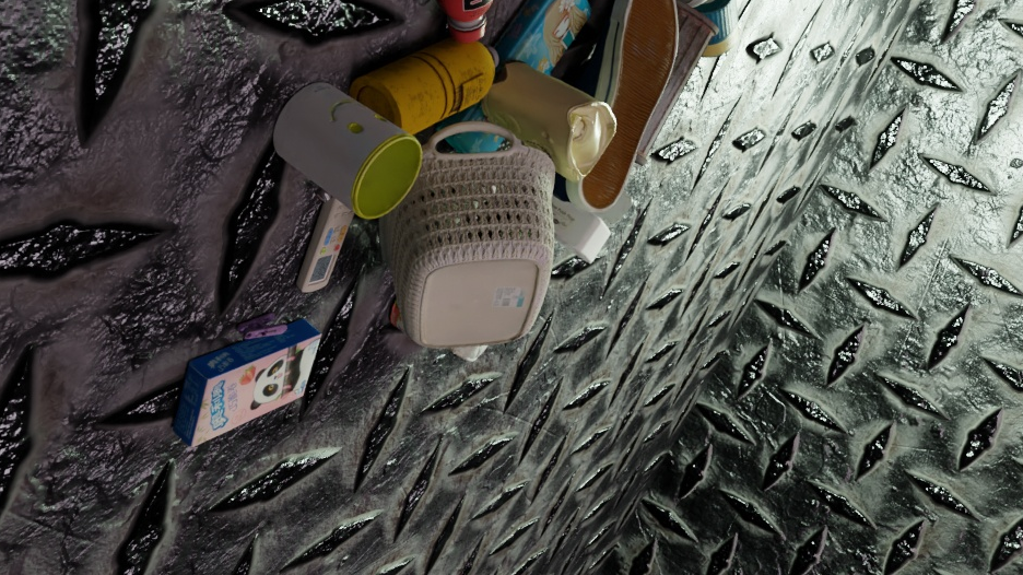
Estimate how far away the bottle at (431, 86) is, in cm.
96.7
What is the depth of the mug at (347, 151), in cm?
87.6
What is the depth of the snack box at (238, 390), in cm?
101.7
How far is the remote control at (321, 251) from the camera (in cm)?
101.1
